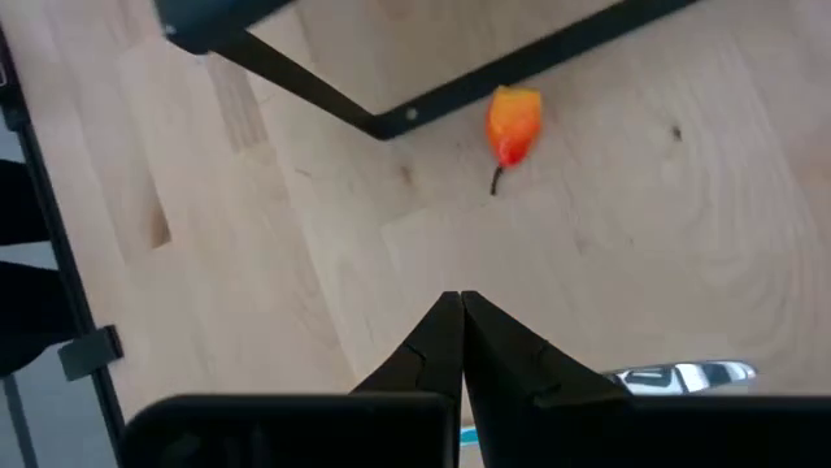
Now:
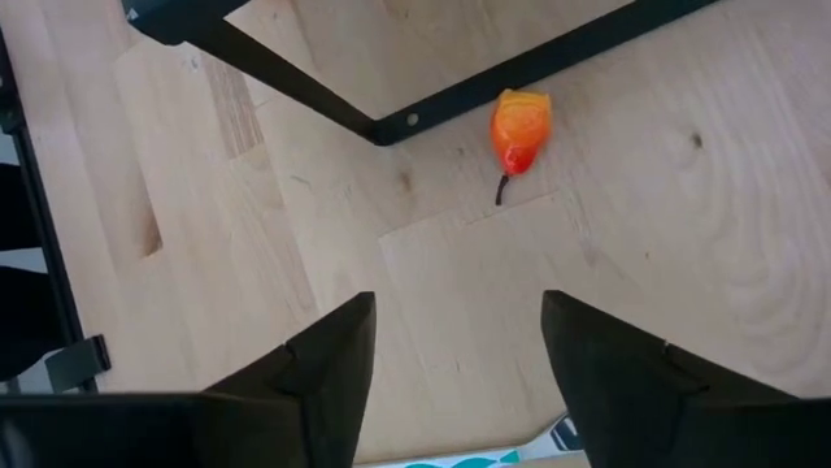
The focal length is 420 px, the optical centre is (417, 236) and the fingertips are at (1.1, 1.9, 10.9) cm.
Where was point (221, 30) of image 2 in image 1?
[242, 39]
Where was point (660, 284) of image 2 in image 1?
[643, 267]
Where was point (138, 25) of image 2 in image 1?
[172, 38]
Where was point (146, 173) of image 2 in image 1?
[152, 169]
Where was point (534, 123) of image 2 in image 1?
[526, 118]
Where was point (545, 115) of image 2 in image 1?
[537, 109]
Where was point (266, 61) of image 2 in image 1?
[277, 65]
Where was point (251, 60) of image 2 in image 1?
[262, 63]
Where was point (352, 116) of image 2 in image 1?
[353, 111]
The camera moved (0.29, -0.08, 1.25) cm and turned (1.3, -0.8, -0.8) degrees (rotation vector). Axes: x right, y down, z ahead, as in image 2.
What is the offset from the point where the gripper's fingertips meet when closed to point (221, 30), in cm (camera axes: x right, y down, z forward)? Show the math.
In image 1: (242, 39)
Lens distortion: small
With the camera's turn undone = (242, 39) rotated by (-1.3, 0.8, 0.8) degrees = (253, 49)
Shift in x = 253 - 221 = 32 px
Pixels from centre = 253 - 417 = -164 px
Depth = (focal length * move right - pixels from centre * move ahead) / shift = (420 * 0.29 - (-164) * 1.25) / 32 = (121.8 - (-205)) / 32 = 326.8 / 32 = 10.2 cm
Right of the camera = (x - centre x) * depth / focal length = (221 - 417) * 10.2 / 420 = -4.8 cm
Down from the camera = (y - centre y) * depth / focal length = (30 - 236) * 10.2 / 420 = -5.0 cm
Offset = (right, down, depth) - fingertips = (-4.8, -5.0, 10.2) - (1.1, 1.9, 10.9) = (-5.9, -6.9, -0.7) cm
Would the fingertips close on that exact spot? no
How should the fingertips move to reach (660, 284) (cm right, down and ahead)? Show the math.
In image 1: (643, 267)
Lens distortion: small
With the camera's turn undone = (643, 267) rotated by (-1.3, 0.8, 0.8) degrees = (651, 280)
Shift in x = 651 - 660 = -9 px, too small to triangulate
Depth by eye: about 17.9 cm
Right of the camera = (x - centre x) * depth / focal length = (660 - 417) * 17.9 / 420 = 10.4 cm
Down from the camera = (y - centre y) * depth / focal length = (284 - 236) * 17.9 / 420 = 2.0 cm
Offset = (right, down, depth) - fingertips = (10.4, 2.0, 17.9) - (1.1, 1.9, 10.9) = (9.3, 0.1, 7.0) cm
Would the fingertips close on that exact spot? no
